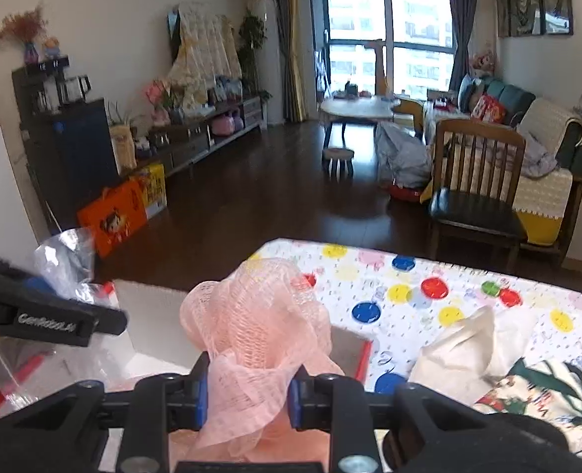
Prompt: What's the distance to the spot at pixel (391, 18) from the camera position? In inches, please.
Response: 158.8 inches

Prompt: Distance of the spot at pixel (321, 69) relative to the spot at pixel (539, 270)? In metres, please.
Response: 3.956 metres

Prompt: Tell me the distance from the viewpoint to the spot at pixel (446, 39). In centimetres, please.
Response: 393.5 centimetres

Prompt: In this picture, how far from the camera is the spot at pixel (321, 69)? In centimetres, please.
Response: 470.5 centimetres

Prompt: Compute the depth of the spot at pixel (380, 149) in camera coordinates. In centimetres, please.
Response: 244.0 centimetres

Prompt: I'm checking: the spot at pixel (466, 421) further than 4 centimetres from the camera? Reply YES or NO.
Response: YES

